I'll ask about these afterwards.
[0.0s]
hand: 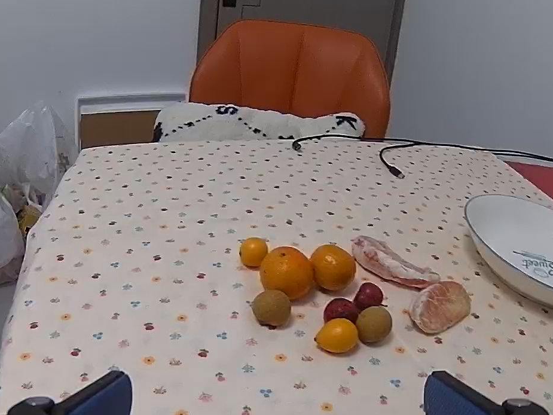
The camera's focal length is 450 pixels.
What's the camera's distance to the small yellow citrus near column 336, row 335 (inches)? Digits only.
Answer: 11.8
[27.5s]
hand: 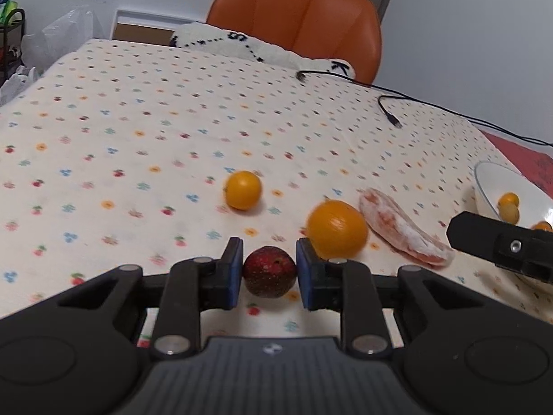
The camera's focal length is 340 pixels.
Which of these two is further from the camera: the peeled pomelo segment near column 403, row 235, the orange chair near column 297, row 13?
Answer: orange chair
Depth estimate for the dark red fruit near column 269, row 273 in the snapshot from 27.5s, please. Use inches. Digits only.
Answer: 5.3
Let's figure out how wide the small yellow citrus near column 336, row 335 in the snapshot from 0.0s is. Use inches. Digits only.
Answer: 1.2
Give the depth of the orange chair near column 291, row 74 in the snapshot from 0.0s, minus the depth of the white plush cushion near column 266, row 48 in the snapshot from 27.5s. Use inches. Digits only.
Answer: 8.4
